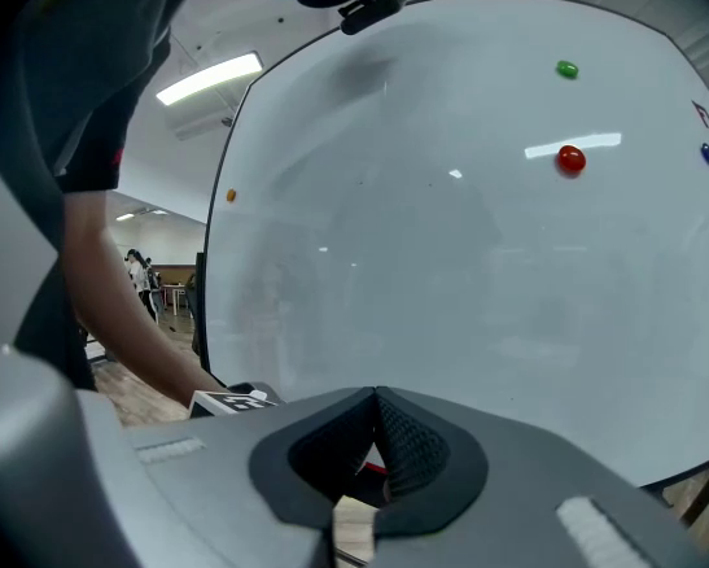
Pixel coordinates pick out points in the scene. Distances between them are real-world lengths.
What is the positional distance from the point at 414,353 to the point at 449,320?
47 mm

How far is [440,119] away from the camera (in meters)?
0.165

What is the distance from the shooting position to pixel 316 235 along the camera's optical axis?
0.796 ft

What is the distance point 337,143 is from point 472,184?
0.182 m

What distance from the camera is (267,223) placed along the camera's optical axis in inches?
11.72

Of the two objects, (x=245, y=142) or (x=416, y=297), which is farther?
(x=245, y=142)

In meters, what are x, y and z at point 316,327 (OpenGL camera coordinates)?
(-0.047, -0.054, -0.240)

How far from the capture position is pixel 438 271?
0.168 m

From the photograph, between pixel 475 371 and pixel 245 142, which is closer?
pixel 475 371

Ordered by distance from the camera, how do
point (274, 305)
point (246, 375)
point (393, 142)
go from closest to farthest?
1. point (393, 142)
2. point (274, 305)
3. point (246, 375)

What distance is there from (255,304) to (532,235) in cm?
37.1

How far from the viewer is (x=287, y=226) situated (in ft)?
0.894

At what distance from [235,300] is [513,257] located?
0.424 meters

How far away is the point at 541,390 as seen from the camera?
0.376 feet

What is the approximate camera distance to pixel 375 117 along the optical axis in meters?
0.205

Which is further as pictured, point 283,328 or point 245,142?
point 245,142

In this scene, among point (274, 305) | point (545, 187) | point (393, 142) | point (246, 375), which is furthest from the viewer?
point (246, 375)

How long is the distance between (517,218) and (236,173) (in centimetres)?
51.0

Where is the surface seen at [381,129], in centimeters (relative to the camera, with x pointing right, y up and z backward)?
(2.9, 18.7, -20.0)

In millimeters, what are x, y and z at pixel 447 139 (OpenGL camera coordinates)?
(92, 150, -162)

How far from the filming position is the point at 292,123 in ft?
0.941

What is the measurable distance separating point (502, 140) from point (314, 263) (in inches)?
9.74

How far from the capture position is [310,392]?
0.812 feet
